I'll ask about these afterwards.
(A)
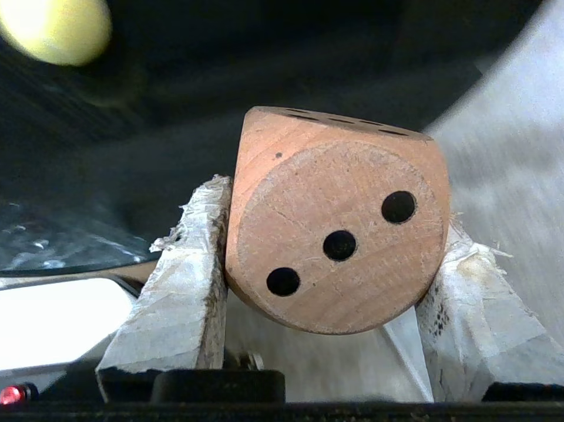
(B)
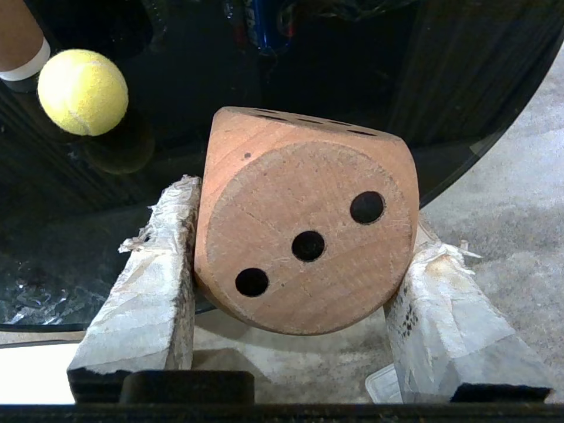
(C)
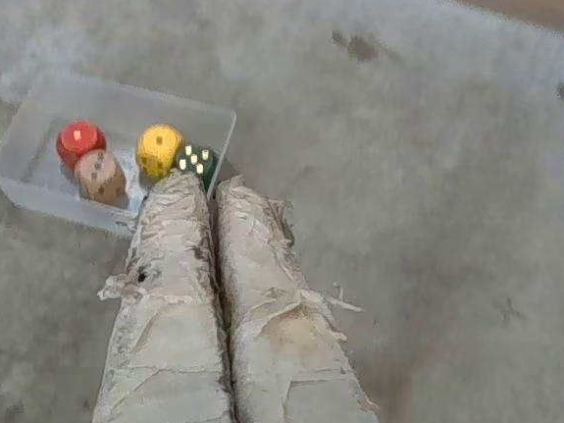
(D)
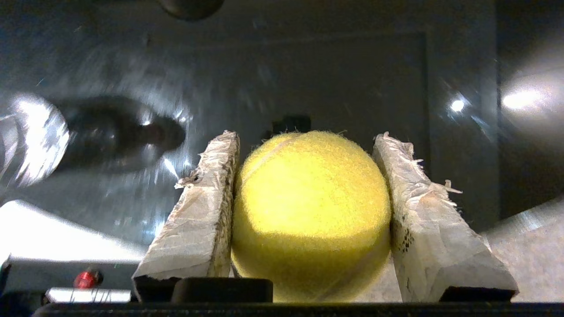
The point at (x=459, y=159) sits 277mm from the camera.
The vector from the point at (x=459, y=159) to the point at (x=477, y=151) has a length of 19mm.
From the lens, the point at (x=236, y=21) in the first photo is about 288mm away.
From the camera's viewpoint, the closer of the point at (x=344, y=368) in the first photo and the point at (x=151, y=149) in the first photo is the point at (x=151, y=149) in the first photo.
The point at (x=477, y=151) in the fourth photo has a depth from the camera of 276mm.
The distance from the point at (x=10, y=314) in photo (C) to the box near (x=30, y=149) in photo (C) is 237mm.
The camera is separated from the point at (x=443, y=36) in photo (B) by 338mm.
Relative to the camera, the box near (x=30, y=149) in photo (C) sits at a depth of 808mm.
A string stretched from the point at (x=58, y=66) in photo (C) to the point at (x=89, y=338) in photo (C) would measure 420mm.
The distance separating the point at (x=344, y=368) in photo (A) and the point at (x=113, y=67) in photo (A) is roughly 549mm.
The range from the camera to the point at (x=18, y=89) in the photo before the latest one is 856mm.
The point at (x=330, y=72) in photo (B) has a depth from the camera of 328mm.
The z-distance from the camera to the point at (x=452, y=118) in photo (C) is 915mm.
